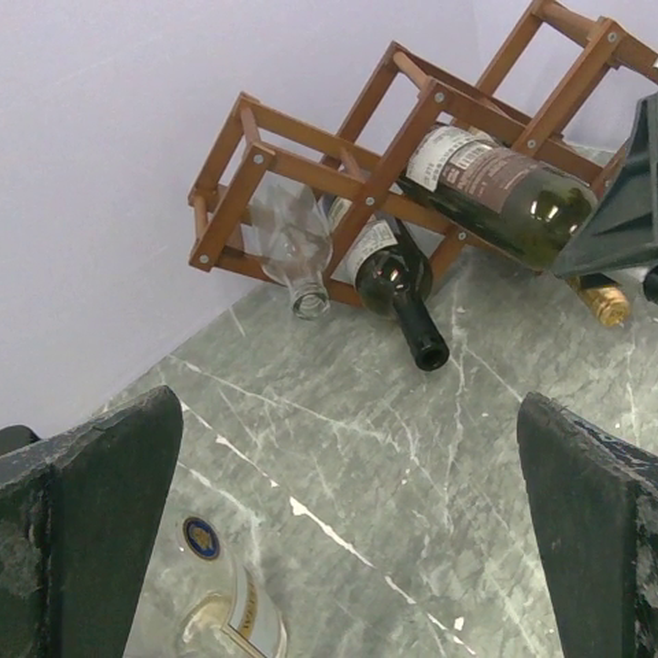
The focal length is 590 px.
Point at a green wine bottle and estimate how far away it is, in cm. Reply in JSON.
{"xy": [507, 198], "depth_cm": 44.1}
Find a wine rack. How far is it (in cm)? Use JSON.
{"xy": [354, 172], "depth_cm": 55.9}
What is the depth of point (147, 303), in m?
0.66
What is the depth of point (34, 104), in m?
0.52
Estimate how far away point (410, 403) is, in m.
0.55
